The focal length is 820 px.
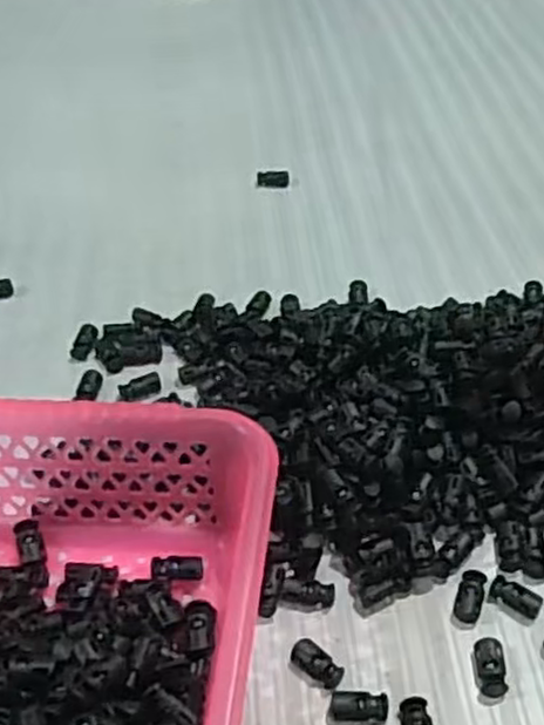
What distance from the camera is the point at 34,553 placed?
1.438 ft

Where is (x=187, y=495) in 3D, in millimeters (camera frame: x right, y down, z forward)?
(-45, 71, 434)

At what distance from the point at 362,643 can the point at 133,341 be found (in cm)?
27.2

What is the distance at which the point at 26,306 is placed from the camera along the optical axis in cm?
61.2

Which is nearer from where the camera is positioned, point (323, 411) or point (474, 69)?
point (323, 411)

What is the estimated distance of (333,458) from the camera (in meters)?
0.45

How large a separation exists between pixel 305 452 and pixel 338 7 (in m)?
0.71

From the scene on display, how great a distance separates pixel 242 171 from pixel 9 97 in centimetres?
29.9

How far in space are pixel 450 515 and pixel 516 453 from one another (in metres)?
0.05

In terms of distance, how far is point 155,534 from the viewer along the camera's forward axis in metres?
0.45

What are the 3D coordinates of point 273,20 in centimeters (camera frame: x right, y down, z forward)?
(0.4, -38.2, 97.3)

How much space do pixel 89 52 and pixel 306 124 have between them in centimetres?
31.4

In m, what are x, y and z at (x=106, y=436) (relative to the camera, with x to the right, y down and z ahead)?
(-0.083, 0.038, 0.418)

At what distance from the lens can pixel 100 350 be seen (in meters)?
0.56

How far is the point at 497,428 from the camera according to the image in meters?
0.45

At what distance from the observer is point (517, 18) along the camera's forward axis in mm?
956

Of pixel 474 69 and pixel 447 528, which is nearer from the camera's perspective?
pixel 447 528

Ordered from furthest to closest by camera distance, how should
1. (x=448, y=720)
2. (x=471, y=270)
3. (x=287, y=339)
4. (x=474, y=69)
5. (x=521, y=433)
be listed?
(x=474, y=69) > (x=471, y=270) > (x=287, y=339) > (x=521, y=433) > (x=448, y=720)

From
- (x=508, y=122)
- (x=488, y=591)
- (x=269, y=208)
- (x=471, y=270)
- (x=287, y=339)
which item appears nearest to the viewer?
(x=488, y=591)

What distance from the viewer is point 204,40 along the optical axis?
0.96 m

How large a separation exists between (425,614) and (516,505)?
0.08 meters

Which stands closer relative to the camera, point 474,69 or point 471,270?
point 471,270

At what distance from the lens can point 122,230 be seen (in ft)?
2.23
